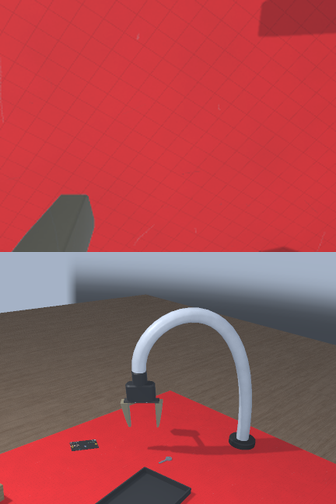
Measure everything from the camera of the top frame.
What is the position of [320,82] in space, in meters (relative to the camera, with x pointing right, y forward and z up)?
(0.067, 0.193, 0.019)

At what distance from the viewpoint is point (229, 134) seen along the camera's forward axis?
0.21 m

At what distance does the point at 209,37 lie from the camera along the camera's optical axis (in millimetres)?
184

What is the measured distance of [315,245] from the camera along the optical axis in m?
0.25

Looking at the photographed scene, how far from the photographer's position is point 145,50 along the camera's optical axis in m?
0.19

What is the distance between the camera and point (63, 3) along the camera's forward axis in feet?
0.59

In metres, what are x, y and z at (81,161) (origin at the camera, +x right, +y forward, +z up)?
(-0.039, 0.218, -0.016)

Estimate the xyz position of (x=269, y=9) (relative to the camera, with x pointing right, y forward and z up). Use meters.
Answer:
(0.040, 0.177, 0.046)

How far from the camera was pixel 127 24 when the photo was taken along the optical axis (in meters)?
0.18

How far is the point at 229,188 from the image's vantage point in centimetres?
22.5

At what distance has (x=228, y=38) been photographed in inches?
7.25

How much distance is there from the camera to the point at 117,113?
204mm
